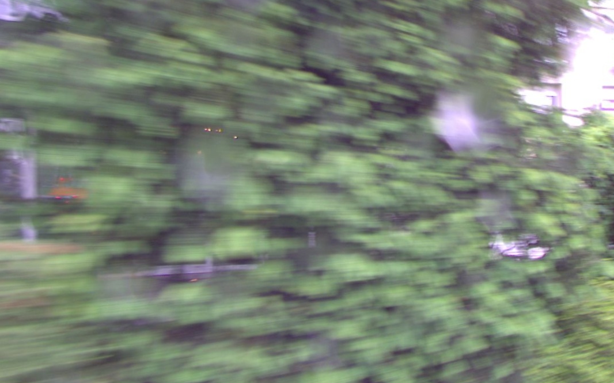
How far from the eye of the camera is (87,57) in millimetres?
2524

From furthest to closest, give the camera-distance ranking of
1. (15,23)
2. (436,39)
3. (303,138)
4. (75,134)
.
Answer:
1. (15,23)
2. (436,39)
3. (303,138)
4. (75,134)

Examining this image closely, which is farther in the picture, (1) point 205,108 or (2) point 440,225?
(2) point 440,225

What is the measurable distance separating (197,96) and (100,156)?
406mm

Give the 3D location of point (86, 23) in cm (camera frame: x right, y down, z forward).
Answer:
(-90, -67, 245)

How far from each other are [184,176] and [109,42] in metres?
0.60

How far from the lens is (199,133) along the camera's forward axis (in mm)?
2279

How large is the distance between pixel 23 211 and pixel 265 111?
1.05 meters

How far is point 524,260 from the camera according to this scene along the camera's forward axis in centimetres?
931

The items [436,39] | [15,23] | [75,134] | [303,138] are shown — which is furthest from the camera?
[15,23]

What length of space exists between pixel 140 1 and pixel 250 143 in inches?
27.0

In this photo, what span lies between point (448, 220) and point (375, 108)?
0.61 metres

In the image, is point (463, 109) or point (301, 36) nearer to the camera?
point (301, 36)

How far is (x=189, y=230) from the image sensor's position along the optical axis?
2.19 meters

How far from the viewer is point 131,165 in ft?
7.12

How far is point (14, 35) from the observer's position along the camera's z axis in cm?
289

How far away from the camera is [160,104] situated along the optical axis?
233 centimetres

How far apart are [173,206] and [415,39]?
1.25 metres

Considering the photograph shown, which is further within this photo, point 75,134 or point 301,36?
point 301,36

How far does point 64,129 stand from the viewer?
216 cm

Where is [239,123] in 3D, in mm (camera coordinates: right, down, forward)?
(-267, -267, 2353)

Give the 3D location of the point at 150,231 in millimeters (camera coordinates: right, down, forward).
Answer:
(-606, 150, 2305)

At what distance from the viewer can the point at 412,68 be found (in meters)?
2.53
